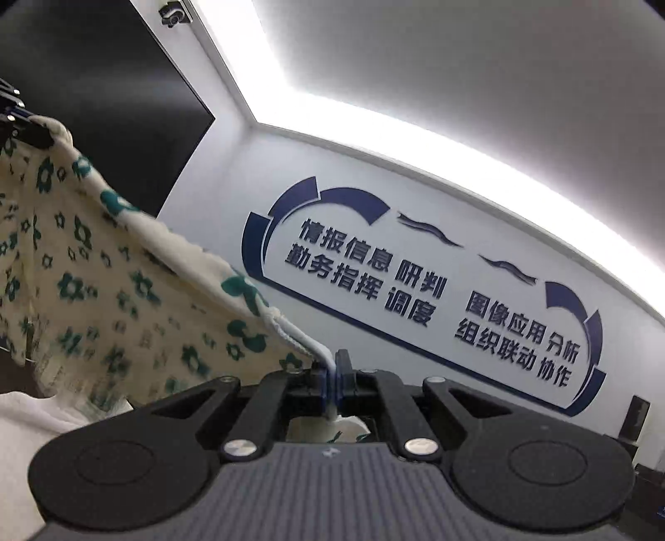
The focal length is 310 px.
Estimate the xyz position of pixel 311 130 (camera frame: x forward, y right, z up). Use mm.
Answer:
(2818, -209, 1500)

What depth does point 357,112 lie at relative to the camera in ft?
8.31

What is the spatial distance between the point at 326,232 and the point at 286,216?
0.42 m

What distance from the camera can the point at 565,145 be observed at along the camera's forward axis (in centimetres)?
174.5

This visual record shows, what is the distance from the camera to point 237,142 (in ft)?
9.53

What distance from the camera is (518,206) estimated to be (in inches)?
99.49

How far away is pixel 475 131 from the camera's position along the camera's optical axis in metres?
2.16

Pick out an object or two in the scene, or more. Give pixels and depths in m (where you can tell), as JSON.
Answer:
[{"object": "bright ceiling light strip", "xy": [416, 125], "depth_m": 2.410}, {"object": "black panel", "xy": [104, 104], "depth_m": 1.340}, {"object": "garment", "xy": [104, 283]}]

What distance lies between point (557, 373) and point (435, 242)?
1.81m

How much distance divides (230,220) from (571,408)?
3.94 meters

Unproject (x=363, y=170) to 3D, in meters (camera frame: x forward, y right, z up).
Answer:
(2.835, 0.296, 1.072)

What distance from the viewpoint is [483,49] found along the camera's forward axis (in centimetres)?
141.4

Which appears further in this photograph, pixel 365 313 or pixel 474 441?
pixel 365 313

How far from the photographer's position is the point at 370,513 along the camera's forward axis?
0.04 m

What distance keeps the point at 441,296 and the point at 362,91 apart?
1.91 m

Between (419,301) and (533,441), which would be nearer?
(533,441)

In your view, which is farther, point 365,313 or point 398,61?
point 365,313

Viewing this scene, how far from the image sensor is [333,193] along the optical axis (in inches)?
111.23
